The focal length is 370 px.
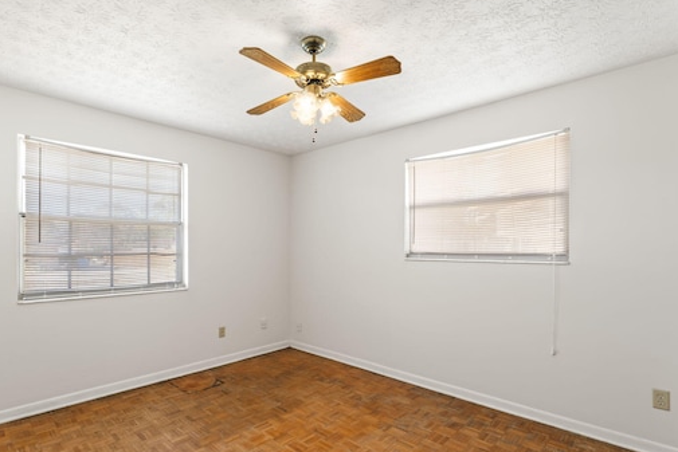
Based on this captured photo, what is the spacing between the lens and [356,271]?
13.0ft

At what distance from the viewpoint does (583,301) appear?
2.57 metres

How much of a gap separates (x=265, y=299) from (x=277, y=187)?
141 cm

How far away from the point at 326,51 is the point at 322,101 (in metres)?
0.36

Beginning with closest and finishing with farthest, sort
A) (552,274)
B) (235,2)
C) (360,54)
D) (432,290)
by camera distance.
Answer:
(235,2) → (360,54) → (552,274) → (432,290)

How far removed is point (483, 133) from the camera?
10.2ft

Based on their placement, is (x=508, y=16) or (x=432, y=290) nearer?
(x=508, y=16)

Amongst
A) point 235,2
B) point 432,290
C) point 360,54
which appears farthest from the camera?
point 432,290

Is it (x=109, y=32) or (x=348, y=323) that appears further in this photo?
(x=348, y=323)

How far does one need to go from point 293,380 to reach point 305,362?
530 millimetres

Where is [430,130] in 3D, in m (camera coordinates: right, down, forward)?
(0.83, -0.87, 3.44)

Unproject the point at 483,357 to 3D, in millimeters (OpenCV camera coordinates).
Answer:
(1194, 1094, 3001)

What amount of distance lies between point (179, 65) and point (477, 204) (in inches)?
98.1

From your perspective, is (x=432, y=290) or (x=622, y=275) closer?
(x=622, y=275)

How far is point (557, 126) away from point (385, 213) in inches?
63.4

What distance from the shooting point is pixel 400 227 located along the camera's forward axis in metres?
3.62

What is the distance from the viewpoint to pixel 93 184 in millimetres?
3104

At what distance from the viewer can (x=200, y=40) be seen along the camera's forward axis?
6.97ft

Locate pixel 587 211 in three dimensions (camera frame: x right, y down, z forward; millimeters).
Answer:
(1722, -95, 2599)

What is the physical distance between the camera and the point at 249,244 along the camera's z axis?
4.23m

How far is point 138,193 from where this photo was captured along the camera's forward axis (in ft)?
11.2

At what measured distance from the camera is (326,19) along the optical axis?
1.94m

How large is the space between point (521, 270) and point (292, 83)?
223 cm
